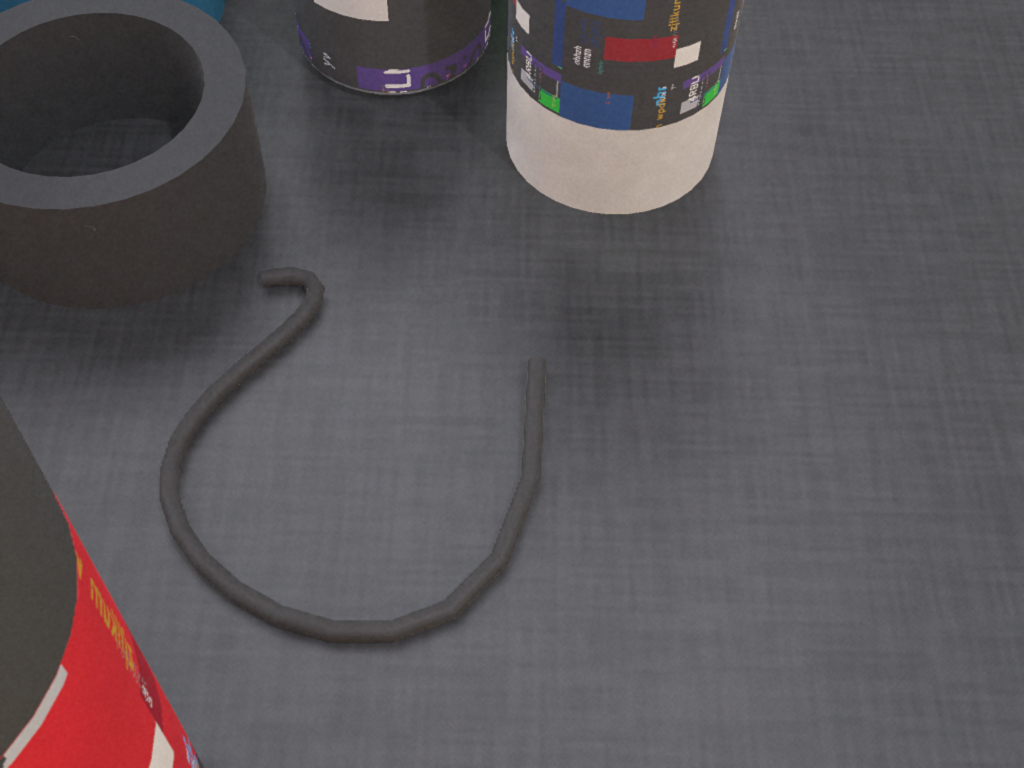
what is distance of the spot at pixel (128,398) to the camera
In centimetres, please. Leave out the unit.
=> 40.3
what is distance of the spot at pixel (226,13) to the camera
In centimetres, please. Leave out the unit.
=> 50.8
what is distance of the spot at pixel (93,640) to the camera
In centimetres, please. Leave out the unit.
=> 20.9
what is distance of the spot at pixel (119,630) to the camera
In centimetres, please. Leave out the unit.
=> 22.9
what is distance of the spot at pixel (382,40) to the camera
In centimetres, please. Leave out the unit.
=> 45.6
